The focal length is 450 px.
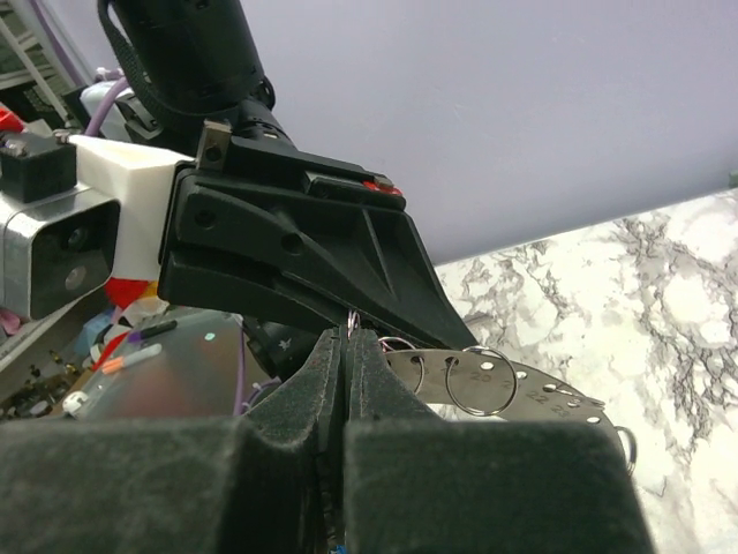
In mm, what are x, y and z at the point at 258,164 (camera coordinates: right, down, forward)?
(-46, -47, 184)

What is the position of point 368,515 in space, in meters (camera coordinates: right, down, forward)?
(0.000, 0.015, 0.029)

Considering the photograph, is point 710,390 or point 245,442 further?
point 710,390

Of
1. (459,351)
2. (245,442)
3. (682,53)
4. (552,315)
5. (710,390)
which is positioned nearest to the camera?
(245,442)

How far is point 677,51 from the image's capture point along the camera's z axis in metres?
0.57

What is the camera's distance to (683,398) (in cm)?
38.5

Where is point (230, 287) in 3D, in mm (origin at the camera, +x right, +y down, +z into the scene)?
(-56, 3, 179)

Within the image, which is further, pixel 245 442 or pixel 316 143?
pixel 316 143

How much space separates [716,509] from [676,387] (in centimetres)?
11.0

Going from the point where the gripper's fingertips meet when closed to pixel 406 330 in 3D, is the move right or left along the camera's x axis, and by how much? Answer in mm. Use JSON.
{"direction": "right", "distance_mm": 18}

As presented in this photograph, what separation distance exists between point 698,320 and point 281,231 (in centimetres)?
45.7

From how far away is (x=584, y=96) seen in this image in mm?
610

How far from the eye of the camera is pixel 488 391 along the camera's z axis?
0.16 m

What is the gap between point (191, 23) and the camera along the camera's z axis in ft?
0.64

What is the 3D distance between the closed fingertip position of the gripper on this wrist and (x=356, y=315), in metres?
0.03

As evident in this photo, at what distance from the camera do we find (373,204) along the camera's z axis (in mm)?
205

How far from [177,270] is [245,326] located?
1.091 ft

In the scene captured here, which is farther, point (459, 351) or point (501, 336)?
point (501, 336)

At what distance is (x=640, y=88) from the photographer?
596 millimetres

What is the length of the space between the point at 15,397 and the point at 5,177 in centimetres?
259.2

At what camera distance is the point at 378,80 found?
24.96 inches

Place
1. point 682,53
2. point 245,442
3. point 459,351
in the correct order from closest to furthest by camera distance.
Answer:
point 245,442
point 459,351
point 682,53

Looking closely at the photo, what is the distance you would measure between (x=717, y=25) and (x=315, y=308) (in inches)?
26.14

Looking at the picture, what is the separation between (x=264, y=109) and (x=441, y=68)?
42.7cm

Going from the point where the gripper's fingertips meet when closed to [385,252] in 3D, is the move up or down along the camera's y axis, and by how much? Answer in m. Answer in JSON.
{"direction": "up", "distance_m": 0.032}

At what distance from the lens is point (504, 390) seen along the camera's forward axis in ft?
0.52

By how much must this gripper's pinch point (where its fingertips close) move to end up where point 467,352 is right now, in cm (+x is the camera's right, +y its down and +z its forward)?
(3.9, 0.6, 0.8)
